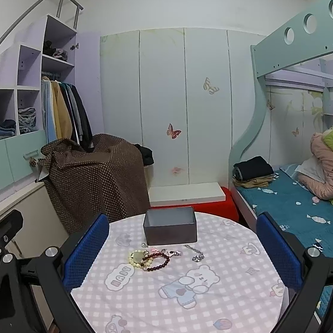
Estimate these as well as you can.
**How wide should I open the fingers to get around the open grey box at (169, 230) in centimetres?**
Approx. 14.3 centimeters.

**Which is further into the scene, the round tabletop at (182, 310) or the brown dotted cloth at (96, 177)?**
The brown dotted cloth.

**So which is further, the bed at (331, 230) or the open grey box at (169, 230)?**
The bed.

